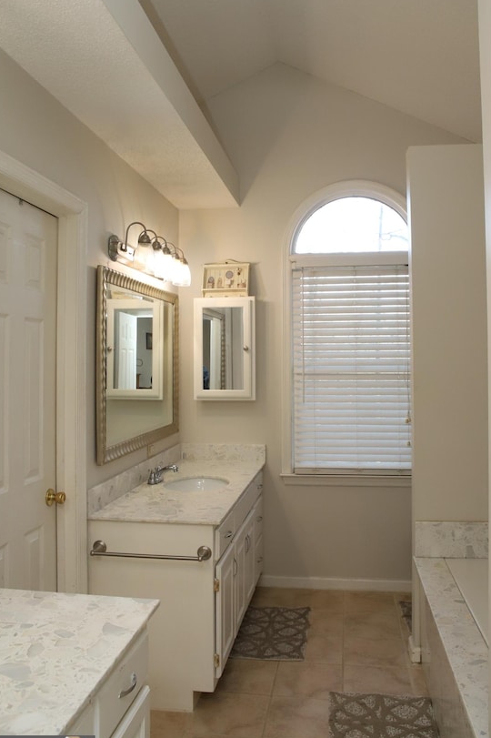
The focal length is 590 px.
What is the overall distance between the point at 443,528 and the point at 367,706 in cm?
84

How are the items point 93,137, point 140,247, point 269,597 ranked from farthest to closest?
point 269,597
point 140,247
point 93,137

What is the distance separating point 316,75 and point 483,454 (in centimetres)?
262

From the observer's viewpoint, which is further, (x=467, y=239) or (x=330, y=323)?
(x=330, y=323)

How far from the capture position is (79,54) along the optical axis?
75.8 inches

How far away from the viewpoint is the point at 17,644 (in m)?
1.42

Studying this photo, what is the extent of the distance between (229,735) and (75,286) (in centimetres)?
190

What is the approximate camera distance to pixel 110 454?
274 cm

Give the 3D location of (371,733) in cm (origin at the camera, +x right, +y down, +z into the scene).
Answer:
(49, 142, 235)

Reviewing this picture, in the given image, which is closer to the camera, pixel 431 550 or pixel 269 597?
pixel 431 550

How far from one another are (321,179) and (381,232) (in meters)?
0.53

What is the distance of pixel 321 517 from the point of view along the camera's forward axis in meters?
3.85

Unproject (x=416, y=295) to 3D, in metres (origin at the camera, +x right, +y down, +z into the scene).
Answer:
(0.83, -0.36, 2.81)

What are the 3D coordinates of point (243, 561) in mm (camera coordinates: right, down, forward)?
(-11, 1000, 3103)

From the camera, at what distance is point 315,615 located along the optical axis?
346 cm

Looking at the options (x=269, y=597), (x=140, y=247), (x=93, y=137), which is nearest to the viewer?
(x=93, y=137)

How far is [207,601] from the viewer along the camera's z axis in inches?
98.7

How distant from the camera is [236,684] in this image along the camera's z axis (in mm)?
2746

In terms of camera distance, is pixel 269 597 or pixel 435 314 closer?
pixel 435 314

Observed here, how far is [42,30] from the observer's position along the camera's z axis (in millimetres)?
1784

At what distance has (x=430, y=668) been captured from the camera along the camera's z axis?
251 cm

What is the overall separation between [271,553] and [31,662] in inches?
107

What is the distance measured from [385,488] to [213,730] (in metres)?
1.84
